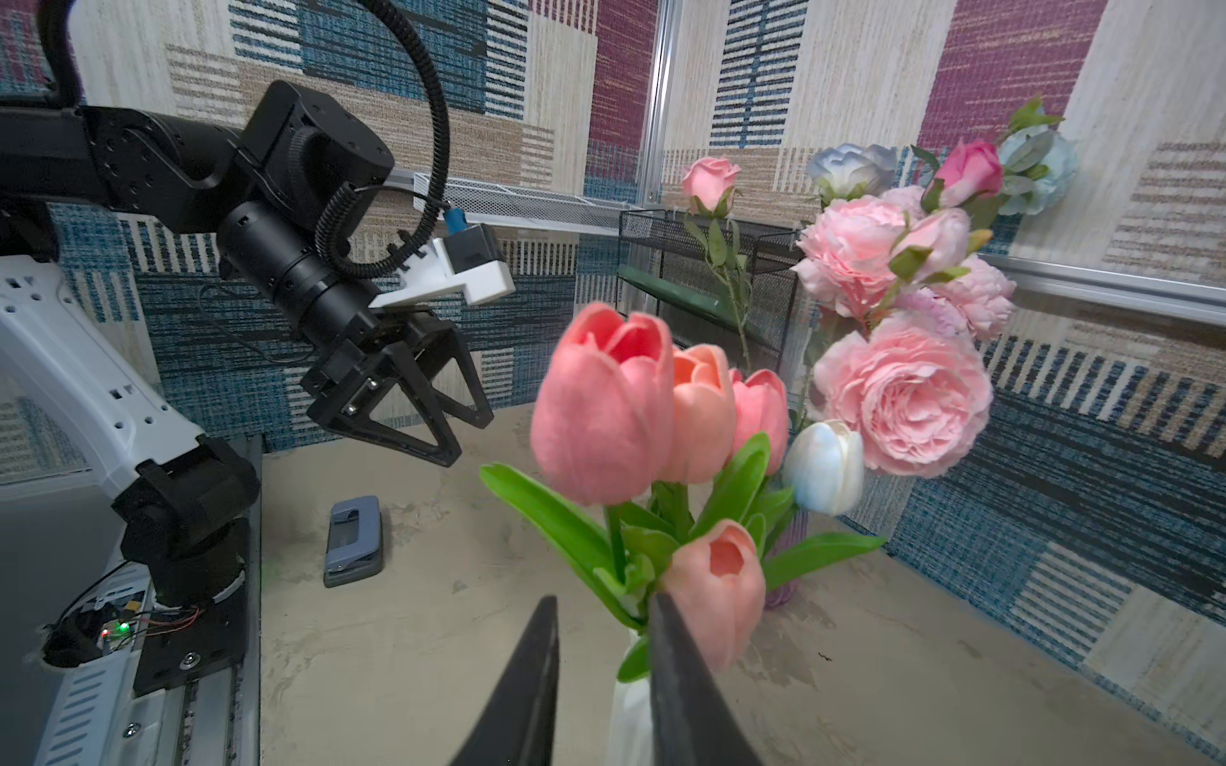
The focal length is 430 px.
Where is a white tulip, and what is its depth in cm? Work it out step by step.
Position in the image: (824, 464)
Edge pixels: (815, 511), (833, 420)
Apparent size = sqrt((833 - 815)^2 + (511 - 420)^2) = 93 px
Real size: about 4.2 cm
Distance = focal length * real size / apparent size = 430 * 4.2 / 93 = 19.4 cm
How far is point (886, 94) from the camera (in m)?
0.57
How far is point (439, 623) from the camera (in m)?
0.45
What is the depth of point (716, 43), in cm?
77.9
